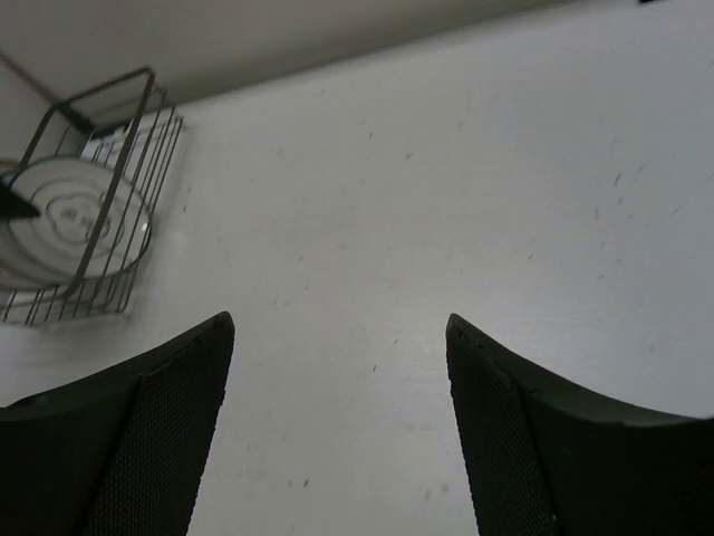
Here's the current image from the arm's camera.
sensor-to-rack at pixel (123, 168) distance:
0.66 m.
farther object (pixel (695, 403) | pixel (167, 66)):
Pixel (167, 66).
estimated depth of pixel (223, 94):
0.77 m.
